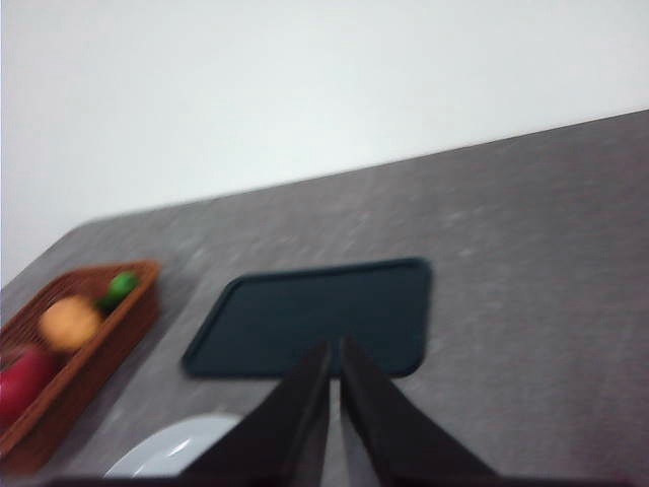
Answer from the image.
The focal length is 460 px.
how far away is the black tray located at column 314, row 315 from the camera in this shot
(Unit: cm) Leave out the unit.
50.0
Check which of the spot at pixel column 518, row 67 and the spot at pixel column 404, row 270 is farther from the camera.
spot at pixel column 518, row 67
Which one is less deep in the scene, the spot at pixel column 635, row 290 or the spot at pixel column 131, row 231?
spot at pixel column 635, row 290
Which object has the greater depth, the spot at pixel column 551, row 423 or the spot at pixel column 230, row 184?
spot at pixel column 230, row 184
Let me know whether the spot at pixel column 207, row 45 is farther from the camera than 33 cm. Reply YES or NO.
YES
